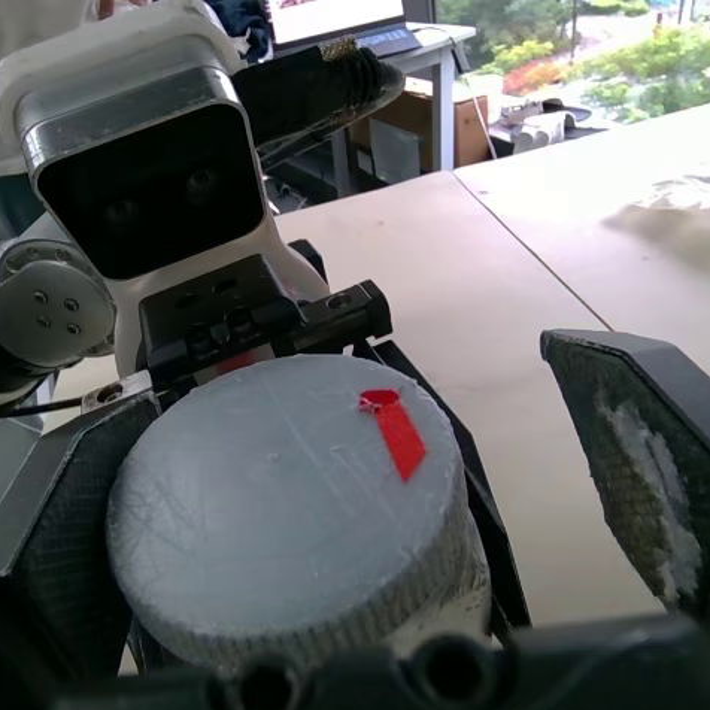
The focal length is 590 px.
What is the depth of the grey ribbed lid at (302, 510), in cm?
7.5
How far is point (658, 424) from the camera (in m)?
0.068
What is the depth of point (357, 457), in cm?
7.9
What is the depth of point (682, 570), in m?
0.066
